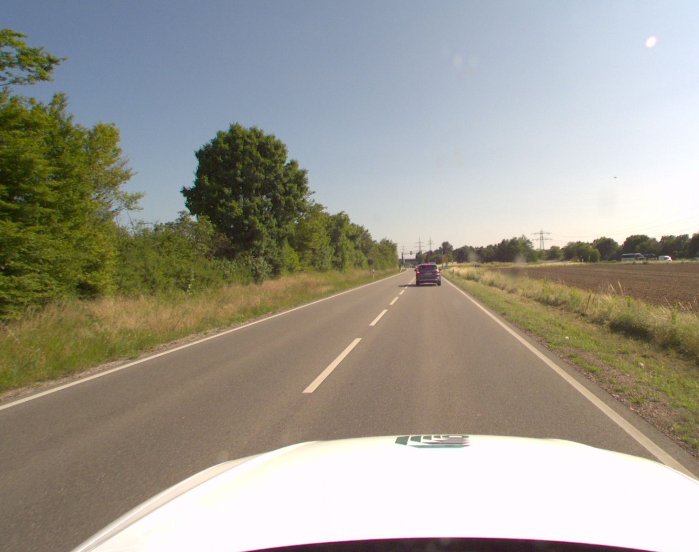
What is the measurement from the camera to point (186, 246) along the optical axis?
19.6 m

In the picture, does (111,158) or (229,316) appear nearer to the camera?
(111,158)

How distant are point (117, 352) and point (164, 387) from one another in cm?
353

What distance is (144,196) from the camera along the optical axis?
1492cm

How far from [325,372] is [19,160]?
7689 millimetres

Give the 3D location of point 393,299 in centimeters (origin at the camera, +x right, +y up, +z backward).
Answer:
(206, -101, -1988)

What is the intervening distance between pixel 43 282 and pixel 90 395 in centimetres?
621

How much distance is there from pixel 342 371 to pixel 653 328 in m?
6.39

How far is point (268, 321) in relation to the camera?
13.3 metres

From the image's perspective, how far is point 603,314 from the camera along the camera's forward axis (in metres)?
10.7

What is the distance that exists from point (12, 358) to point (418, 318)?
332 inches

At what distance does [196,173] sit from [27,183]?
15.0m

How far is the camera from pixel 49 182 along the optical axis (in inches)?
419

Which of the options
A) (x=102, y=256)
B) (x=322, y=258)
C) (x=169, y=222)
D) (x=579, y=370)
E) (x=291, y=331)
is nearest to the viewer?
(x=579, y=370)

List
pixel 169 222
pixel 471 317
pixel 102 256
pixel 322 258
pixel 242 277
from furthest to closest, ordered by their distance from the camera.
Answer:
pixel 322 258, pixel 242 277, pixel 169 222, pixel 102 256, pixel 471 317

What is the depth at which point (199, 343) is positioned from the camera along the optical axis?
32.2 ft

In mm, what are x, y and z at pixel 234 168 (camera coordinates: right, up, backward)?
(-6274, 6110, -27092)

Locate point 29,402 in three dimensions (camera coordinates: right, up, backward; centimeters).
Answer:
(-355, -141, -590)

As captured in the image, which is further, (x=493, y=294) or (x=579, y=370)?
(x=493, y=294)

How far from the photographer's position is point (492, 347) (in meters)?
7.85

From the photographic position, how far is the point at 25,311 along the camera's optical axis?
10.8m

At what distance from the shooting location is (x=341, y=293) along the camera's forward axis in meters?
25.5

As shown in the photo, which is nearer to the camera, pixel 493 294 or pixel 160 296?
pixel 160 296
